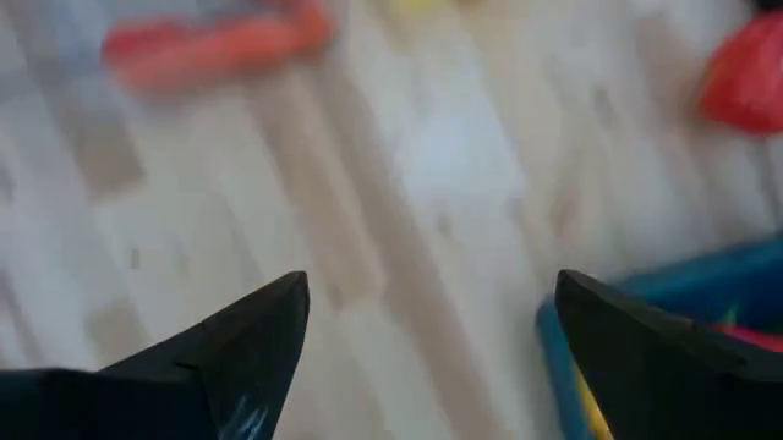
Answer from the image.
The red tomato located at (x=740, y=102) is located 30.9 centimeters from the end effector's fingertips.
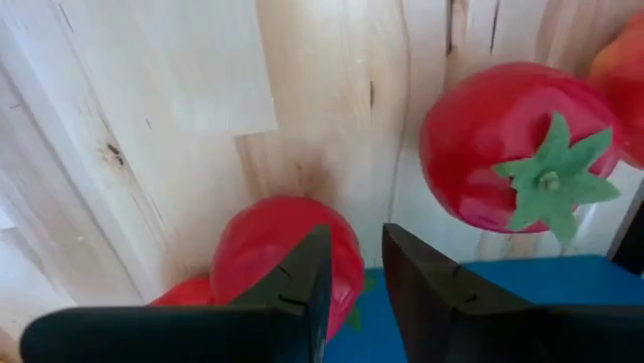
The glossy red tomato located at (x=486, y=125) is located 5.7 centimeters from the end effector's fingertips.
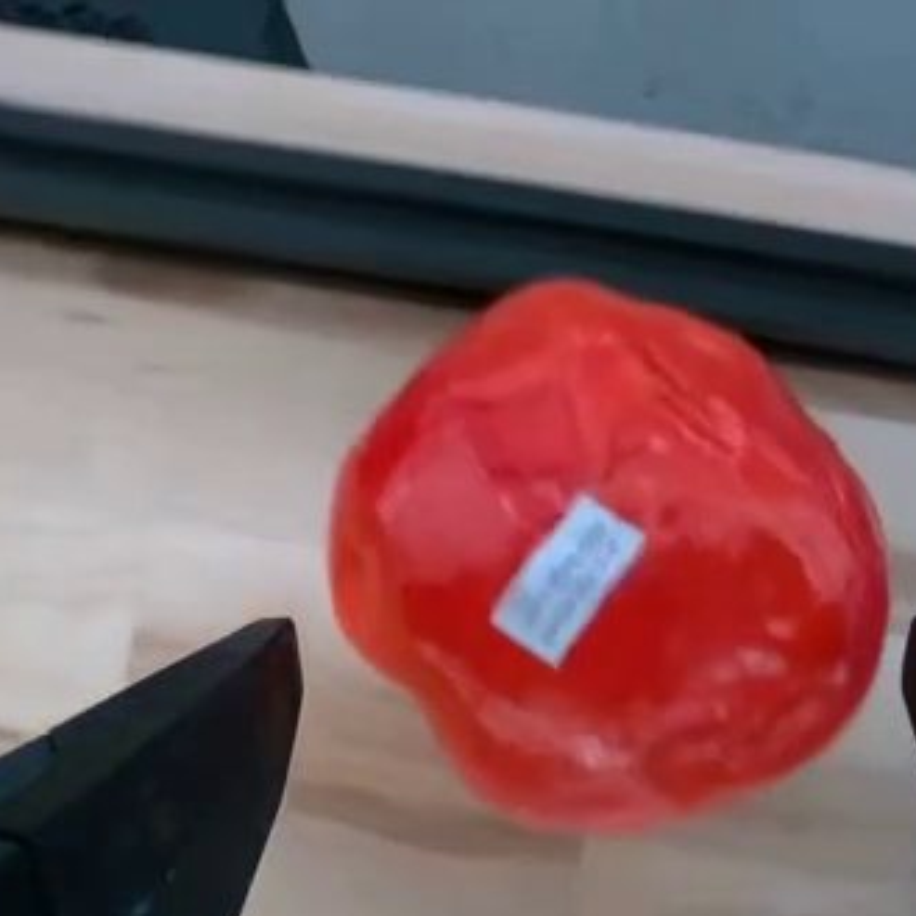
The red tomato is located 1.2 centimeters from the end effector's fingertips.
